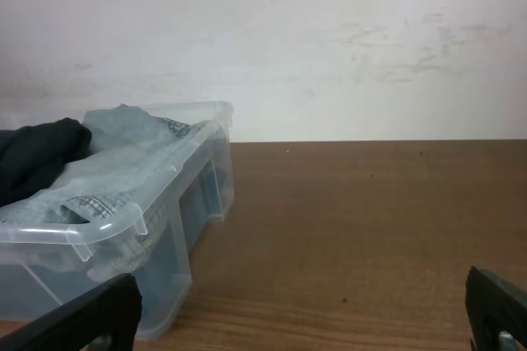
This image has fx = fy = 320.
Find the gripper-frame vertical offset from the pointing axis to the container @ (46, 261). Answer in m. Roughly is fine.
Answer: 0.08 meters down
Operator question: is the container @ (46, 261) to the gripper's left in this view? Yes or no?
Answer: yes
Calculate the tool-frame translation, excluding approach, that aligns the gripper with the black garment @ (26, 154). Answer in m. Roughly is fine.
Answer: 0.26 meters left, then 0.04 meters down
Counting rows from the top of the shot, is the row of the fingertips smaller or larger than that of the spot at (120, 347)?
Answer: smaller
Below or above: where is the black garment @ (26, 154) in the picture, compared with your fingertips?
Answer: above
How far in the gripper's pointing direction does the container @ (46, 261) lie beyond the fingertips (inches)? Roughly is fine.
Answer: about 4 inches
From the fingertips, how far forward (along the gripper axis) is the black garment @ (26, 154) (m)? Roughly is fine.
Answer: about 0.21 meters
